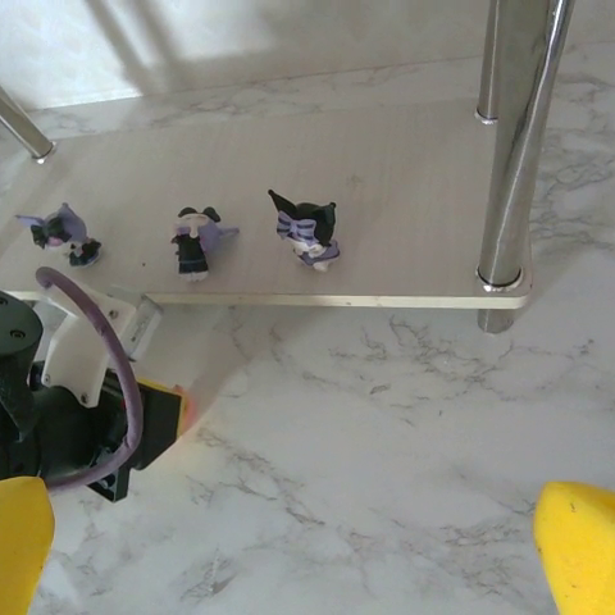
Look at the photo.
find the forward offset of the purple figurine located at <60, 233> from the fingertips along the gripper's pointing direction 317 mm more.
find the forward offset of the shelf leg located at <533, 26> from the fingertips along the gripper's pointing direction 145 mm or so.
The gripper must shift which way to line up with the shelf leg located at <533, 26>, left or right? Looks like right.
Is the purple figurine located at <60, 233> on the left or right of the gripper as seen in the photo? Left, judging by the image.
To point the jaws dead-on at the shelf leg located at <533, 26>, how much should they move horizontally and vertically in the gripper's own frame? Aligning the claw with the shelf leg located at <533, 26> in the gripper's own frame takes 89 mm to the right and 91 mm up.
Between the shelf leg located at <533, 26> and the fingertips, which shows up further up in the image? The shelf leg located at <533, 26> is further up in the image.
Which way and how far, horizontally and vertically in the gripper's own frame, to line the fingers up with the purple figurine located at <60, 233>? Move the gripper 186 mm to the left and 38 mm down.
